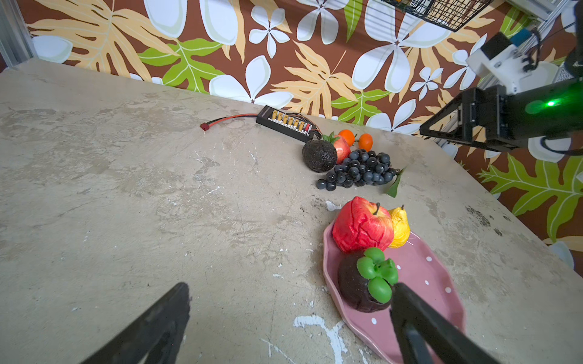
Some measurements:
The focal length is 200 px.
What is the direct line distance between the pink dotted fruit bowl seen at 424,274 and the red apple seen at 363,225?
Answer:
14.5cm
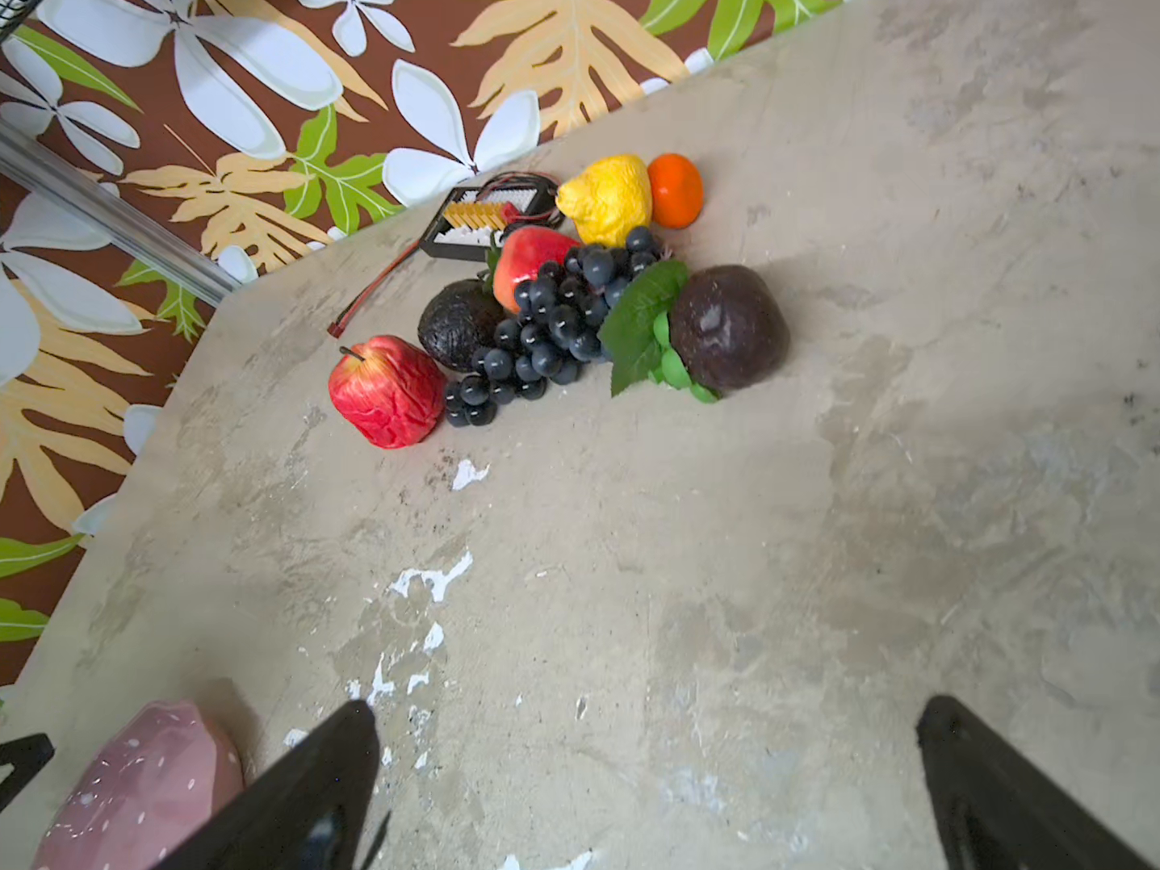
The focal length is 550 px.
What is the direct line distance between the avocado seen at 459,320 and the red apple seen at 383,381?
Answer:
6.1cm
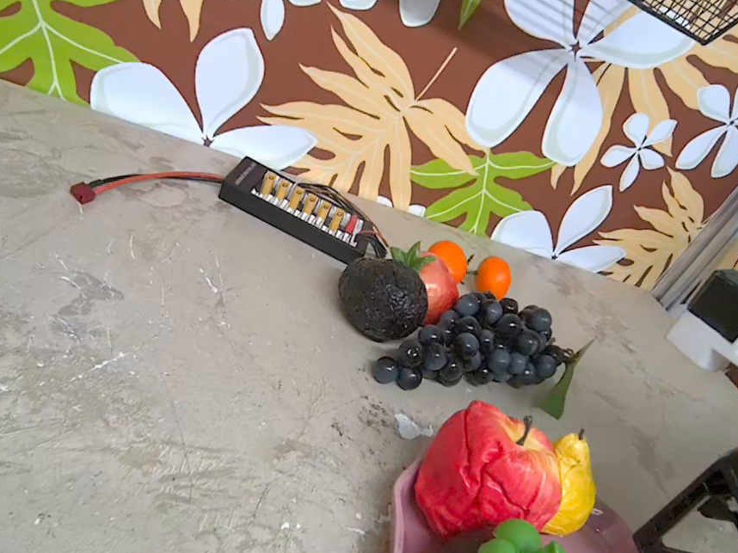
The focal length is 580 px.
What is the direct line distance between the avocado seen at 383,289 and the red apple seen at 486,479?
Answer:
16.9cm
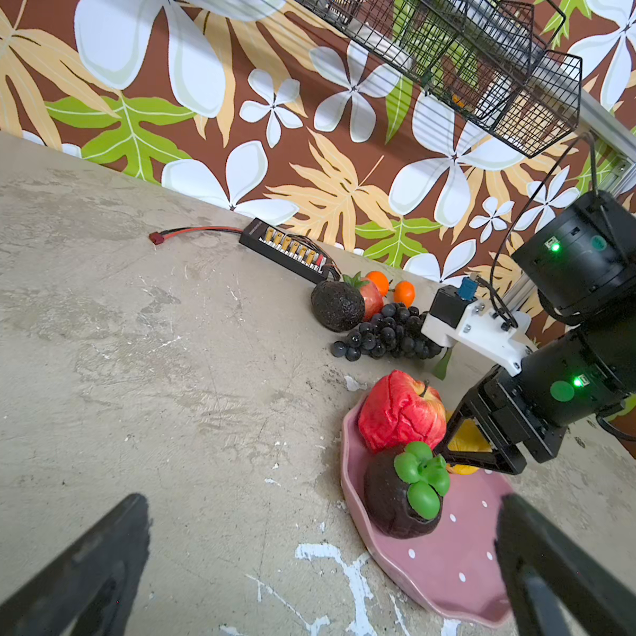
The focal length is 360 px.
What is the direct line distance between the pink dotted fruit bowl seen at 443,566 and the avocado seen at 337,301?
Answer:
26.0cm
